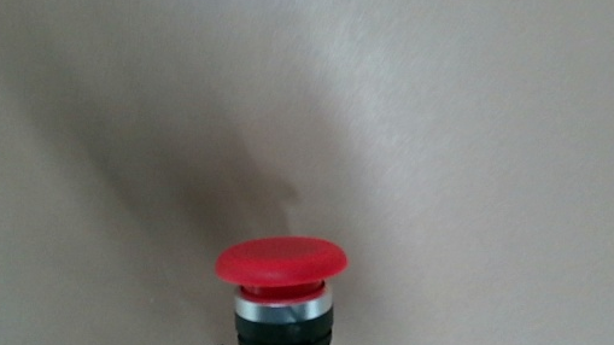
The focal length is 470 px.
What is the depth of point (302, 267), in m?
0.132
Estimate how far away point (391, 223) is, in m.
0.203
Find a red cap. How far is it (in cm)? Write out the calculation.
Location: (273, 269)
Edges: (216, 272), (346, 265)
Apparent size = sqrt((346 - 216)^2 + (272 - 265)^2) = 130 px
Physical size ≈ 3.8 cm
Distance from the camera = focal length * physical size / apparent size = 470 * 3.8 / 130 = 13.7 cm
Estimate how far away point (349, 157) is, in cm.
19.6
